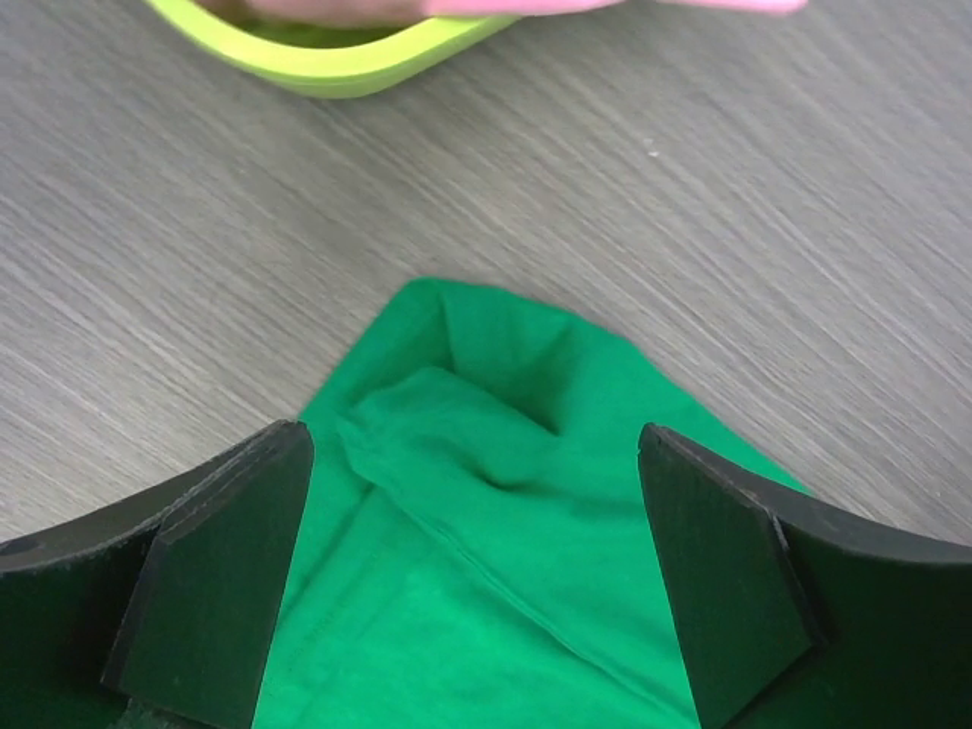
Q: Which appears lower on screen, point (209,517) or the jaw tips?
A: point (209,517)
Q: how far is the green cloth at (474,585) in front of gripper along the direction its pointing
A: 1.4 cm
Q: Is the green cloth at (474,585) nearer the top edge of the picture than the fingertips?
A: no
